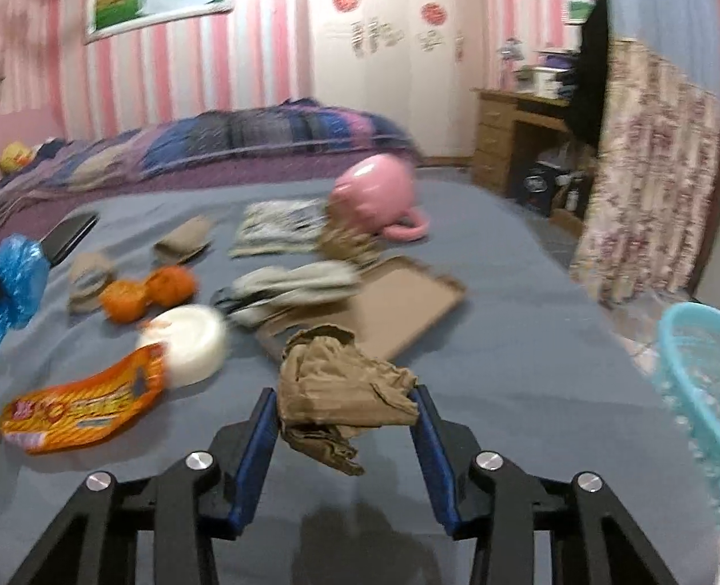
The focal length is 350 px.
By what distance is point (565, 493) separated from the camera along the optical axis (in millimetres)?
65

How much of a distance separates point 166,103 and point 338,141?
2.235 meters

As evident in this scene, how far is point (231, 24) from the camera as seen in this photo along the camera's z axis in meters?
2.197

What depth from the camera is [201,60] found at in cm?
228.5

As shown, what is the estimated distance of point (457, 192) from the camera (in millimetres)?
480

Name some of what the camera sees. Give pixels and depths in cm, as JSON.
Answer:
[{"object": "grey table", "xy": [541, 373], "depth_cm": 19.8}, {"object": "orange snack wrapper", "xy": [84, 408], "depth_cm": 16.4}]

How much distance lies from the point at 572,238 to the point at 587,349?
1828mm

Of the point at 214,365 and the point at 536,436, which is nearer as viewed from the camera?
the point at 536,436

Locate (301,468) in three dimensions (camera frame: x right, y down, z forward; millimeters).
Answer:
(-27, 82, 149)

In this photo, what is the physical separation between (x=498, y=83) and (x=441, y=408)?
10.020ft

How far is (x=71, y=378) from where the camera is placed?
0.180 metres

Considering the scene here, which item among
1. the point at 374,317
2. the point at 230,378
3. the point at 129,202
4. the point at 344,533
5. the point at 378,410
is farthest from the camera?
the point at 129,202

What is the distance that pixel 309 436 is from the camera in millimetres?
99

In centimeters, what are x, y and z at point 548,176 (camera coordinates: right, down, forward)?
(117.2, -72.0, 187.6)

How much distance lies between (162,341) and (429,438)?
0.157m

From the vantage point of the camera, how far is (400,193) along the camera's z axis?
35.0 cm

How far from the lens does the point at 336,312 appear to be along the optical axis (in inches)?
9.69

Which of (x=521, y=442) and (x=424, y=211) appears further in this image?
(x=424, y=211)
